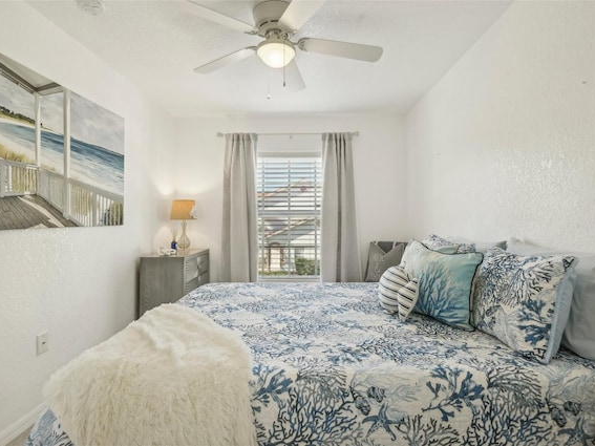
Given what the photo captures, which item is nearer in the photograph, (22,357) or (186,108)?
(22,357)

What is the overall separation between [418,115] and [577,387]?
299 centimetres

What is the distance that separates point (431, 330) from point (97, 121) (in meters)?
2.75

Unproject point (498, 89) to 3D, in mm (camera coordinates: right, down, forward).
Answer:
(1284, -850, 2060)

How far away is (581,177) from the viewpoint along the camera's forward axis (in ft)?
4.76

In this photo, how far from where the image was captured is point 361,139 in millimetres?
3926

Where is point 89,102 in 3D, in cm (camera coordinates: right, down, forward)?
(-157, -91, 244)

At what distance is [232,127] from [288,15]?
7.83 ft

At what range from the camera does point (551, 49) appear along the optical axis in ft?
5.30

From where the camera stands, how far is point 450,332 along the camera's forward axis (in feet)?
4.93

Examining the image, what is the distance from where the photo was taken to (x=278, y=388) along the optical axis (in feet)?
3.57

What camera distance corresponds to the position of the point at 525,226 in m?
1.82

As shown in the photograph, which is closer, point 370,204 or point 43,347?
point 43,347

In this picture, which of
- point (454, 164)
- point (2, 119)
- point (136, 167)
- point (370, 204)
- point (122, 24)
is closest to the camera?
point (2, 119)

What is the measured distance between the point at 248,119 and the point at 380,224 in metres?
2.06

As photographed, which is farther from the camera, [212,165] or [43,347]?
[212,165]

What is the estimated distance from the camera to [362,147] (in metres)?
3.93

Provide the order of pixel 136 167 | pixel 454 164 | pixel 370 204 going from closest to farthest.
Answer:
pixel 454 164
pixel 136 167
pixel 370 204

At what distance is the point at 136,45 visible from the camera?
236 centimetres

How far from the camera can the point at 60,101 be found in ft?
7.06

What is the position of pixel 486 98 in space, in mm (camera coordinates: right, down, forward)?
(1287, -852, 2203)

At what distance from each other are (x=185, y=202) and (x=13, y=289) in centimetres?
194

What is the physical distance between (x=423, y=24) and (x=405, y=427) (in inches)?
89.6
